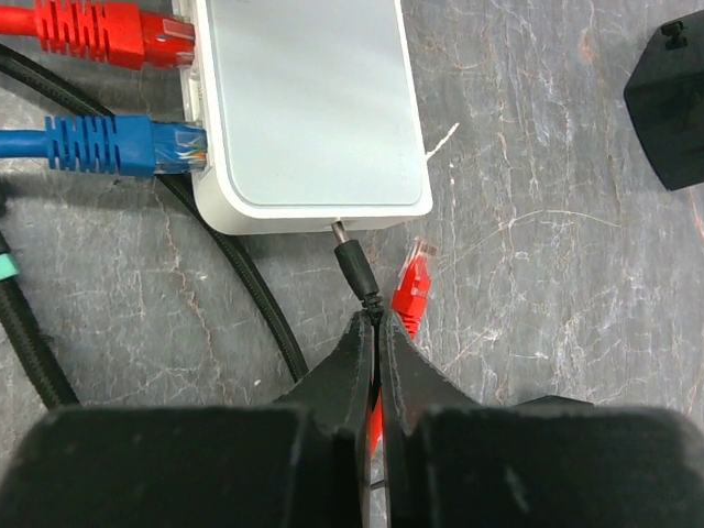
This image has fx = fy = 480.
Question: Would you say the thin black barrel plug located at (355, 264) is behind the point at (611, 404), depth-wise, from the camera's view?
Answer: No

Question: Would you say the point at (389, 329) is behind the loose red plug located at (415, 288), depth-wise, from the camera's view?
Answer: No

Question: Would you say the point at (354, 349) is behind the point at (570, 336), depth-wise, from the camera's view?
Answer: No

Question: Would you say the point at (47, 392) is behind the point at (404, 166), depth-wise, from the camera's view?
Answer: No

Question: what is distance of the point at (304, 95) to the camera
Roughly is fine.
Answer: 5 inches

Question: If you stretched a string from the loose red plug located at (415, 288) straight to the thin black barrel plug located at (355, 264), how long would it be? Roughly is fine.
Answer: 2 inches

